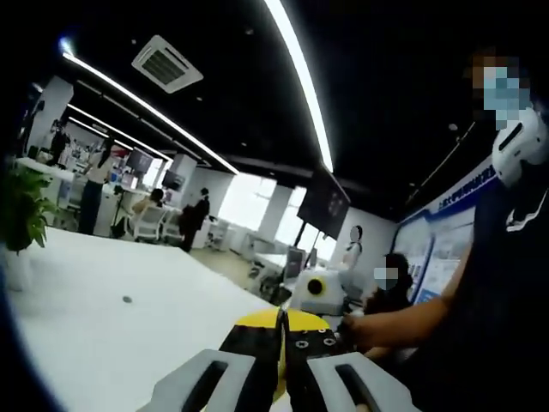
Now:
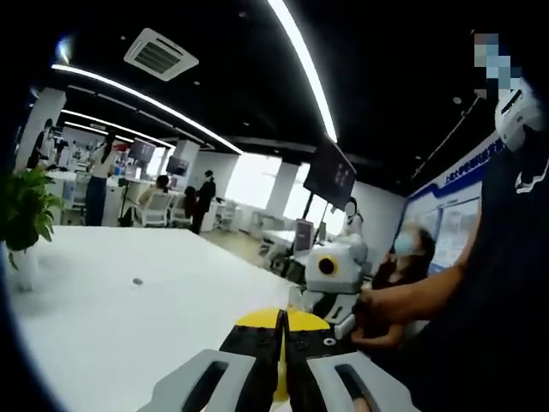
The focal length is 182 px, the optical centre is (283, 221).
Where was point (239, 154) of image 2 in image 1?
[235, 174]
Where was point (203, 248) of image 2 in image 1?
[194, 268]
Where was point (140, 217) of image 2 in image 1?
[132, 228]
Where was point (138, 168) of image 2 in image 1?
[134, 178]
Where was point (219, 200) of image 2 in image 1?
[211, 218]
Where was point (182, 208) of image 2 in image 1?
[175, 224]
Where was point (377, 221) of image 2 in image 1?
[368, 247]
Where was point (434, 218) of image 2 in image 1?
[426, 244]
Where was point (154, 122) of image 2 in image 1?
[154, 132]
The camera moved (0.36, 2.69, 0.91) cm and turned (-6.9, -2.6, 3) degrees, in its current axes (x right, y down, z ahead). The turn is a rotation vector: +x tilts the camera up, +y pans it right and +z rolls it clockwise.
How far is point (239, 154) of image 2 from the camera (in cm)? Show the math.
Match in image 1: (235, 174)
Lens distortion: small
Corrected for the turn = (235, 174) rotated by (6.9, 2.6, -3) degrees = (239, 153)
Parallax in y = 153 - 154 = -1 px, too small to triangulate
Estimated depth ≈ 514.1 cm
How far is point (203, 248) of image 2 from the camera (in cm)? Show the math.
Match in image 1: (194, 268)
Lens distortion: too large to triangulate
Estimated depth ≈ 100.7 cm
